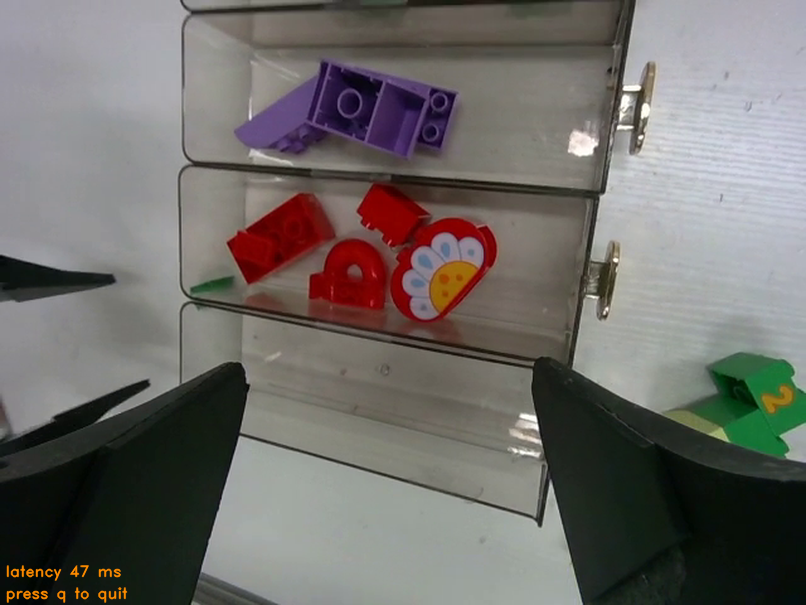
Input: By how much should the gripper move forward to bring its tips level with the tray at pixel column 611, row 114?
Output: around 12.4 cm
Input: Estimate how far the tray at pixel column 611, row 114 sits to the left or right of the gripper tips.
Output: right by 9.7 cm
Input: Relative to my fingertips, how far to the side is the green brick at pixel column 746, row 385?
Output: right by 16.8 cm
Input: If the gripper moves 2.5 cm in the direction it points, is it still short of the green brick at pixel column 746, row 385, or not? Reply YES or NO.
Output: YES
